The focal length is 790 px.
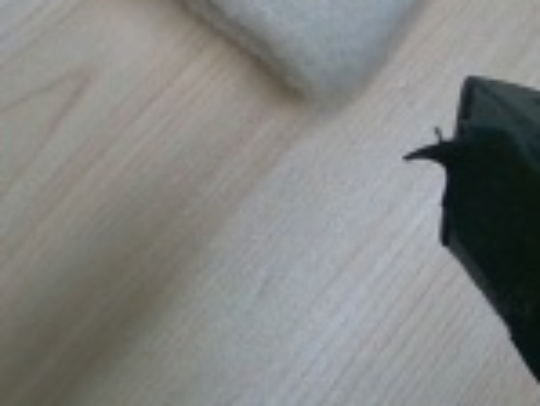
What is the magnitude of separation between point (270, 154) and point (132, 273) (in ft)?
0.126

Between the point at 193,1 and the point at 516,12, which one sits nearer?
the point at 193,1

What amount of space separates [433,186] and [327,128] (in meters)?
0.026

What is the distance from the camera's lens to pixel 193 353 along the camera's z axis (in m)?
0.155

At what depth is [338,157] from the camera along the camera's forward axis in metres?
0.171

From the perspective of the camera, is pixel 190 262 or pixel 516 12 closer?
pixel 190 262

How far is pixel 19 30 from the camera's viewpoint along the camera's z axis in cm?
15.4

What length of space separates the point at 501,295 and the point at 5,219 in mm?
92

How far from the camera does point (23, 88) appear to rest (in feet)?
0.500

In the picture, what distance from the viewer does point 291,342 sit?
0.162 meters

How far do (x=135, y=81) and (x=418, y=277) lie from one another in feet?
0.237

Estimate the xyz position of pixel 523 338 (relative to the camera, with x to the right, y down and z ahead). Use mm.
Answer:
(28, 15, 96)

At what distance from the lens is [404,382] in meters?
0.168

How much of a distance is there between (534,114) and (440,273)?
0.264 feet

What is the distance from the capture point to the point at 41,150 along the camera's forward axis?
152 mm

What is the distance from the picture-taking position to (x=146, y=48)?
162 millimetres

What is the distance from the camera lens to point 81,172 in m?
0.153

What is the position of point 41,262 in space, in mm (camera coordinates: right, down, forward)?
(-44, 12, 148)

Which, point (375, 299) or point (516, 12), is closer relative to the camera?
point (375, 299)

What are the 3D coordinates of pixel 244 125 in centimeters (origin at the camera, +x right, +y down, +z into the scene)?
(-0.6, -1.7, 16.6)

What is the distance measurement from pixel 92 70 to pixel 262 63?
36mm
